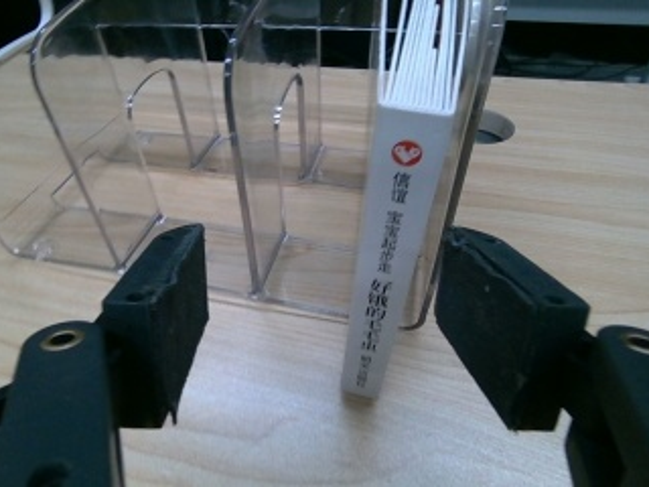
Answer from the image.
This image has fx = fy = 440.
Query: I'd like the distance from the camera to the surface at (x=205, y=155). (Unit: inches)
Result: 12.3 in.
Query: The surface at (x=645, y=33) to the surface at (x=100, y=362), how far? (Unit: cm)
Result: 224.5 cm.
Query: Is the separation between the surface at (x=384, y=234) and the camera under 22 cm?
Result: Yes.
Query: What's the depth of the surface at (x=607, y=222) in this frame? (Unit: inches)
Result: 10.3 in.
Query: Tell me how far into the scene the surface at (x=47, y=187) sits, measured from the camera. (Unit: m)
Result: 0.270 m.
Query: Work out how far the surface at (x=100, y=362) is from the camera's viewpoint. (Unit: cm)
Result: 6.0 cm.
